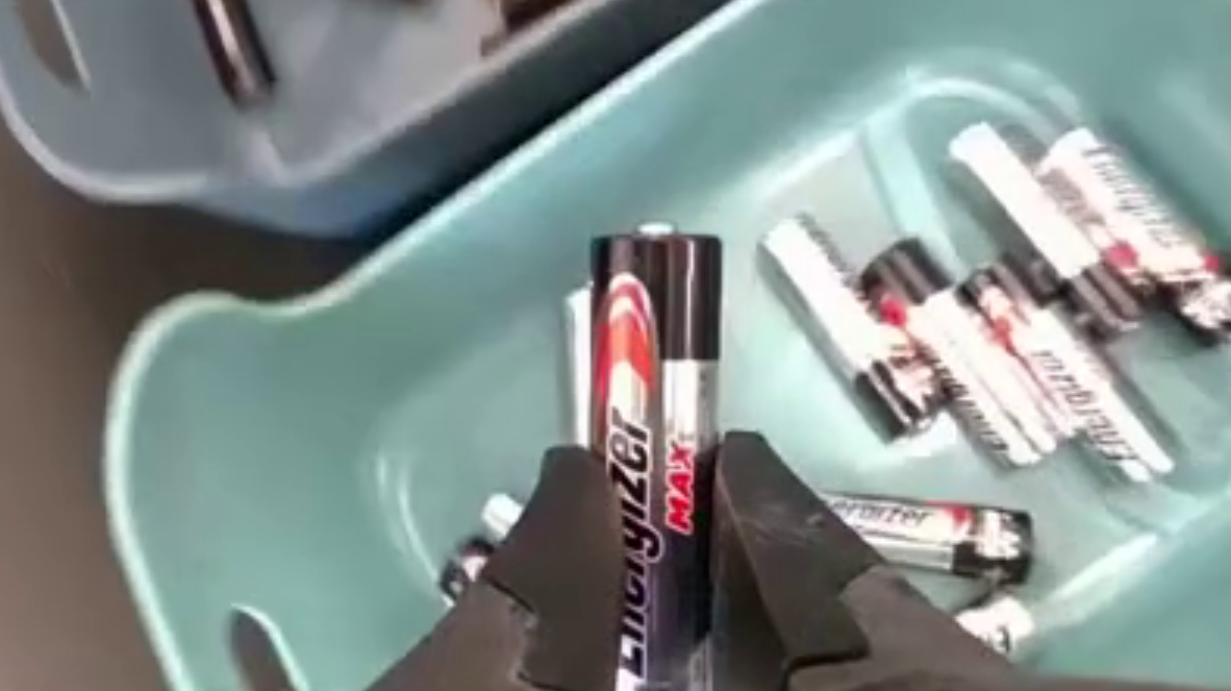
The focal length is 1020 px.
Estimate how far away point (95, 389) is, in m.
0.275
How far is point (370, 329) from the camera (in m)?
0.211
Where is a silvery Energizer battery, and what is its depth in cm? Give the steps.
Location: (870, 348)
Edge pixels: (781, 222), (924, 427)
Span in pixels = √((924 - 781)² + (427 - 222)²) = 250 px
True span ≈ 5.1 cm
Depth = focal length × true span / span in pixels = 1020 × 5.1 / 250 = 20.8 cm
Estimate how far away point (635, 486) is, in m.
0.097
